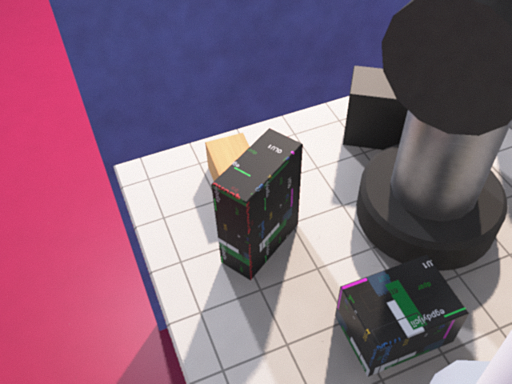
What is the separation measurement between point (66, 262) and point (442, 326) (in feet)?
4.23

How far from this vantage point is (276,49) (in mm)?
865

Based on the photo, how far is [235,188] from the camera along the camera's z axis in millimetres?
359

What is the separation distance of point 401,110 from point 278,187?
0.509 ft

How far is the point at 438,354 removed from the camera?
38.1 centimetres

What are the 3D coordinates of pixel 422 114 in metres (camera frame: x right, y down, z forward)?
(0.101, -0.047, 0.335)

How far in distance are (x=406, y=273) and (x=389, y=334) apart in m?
0.05

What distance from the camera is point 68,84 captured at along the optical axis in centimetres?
197.3

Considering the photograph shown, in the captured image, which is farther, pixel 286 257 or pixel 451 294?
pixel 286 257

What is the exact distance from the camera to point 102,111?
32.32 inches

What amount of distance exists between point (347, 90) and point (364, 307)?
2.278 ft

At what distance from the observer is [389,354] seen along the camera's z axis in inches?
13.90

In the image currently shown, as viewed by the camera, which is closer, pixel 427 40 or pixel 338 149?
pixel 427 40

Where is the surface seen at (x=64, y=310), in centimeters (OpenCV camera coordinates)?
(-48.0, 29.6, 138.2)

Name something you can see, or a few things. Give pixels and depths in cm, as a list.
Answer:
- box (258,202): 36.5 cm

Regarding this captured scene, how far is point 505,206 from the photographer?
1.384ft

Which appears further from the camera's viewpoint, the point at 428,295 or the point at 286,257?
the point at 286,257

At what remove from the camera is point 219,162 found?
1.510 feet
